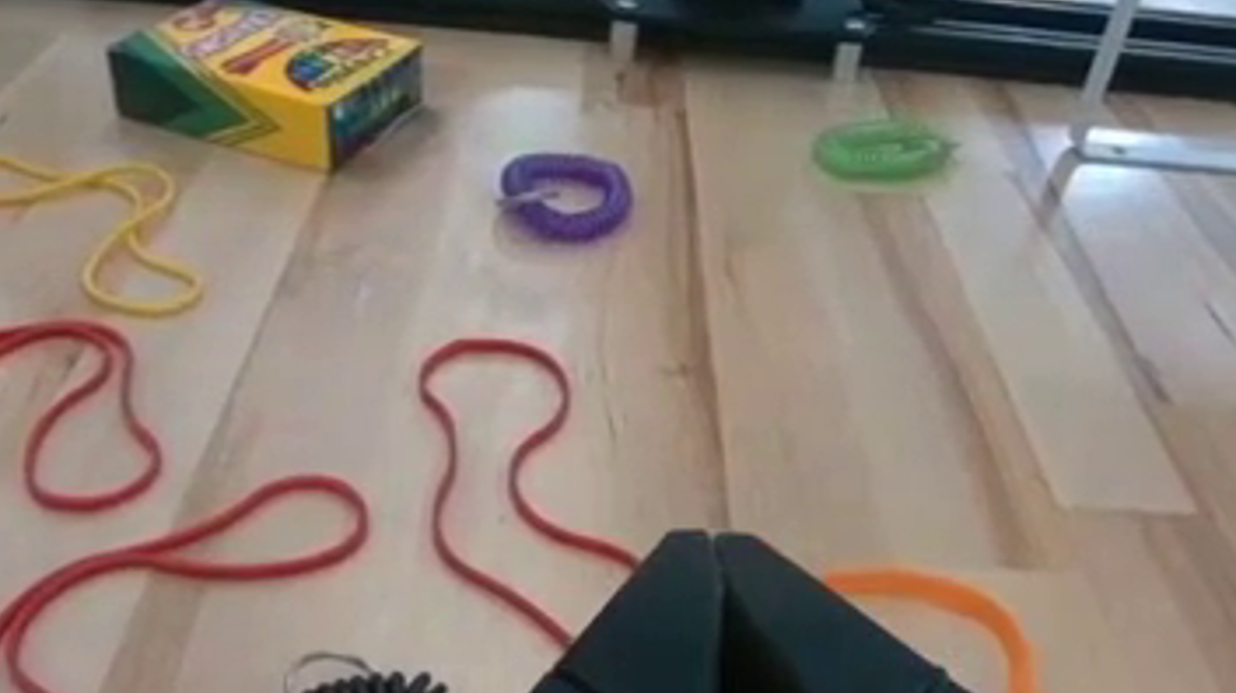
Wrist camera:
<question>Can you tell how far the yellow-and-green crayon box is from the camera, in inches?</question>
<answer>The yellow-and-green crayon box sits about 16.5 inches away.</answer>
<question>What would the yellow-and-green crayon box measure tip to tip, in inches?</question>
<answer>I'd guess 4.4 inches.</answer>
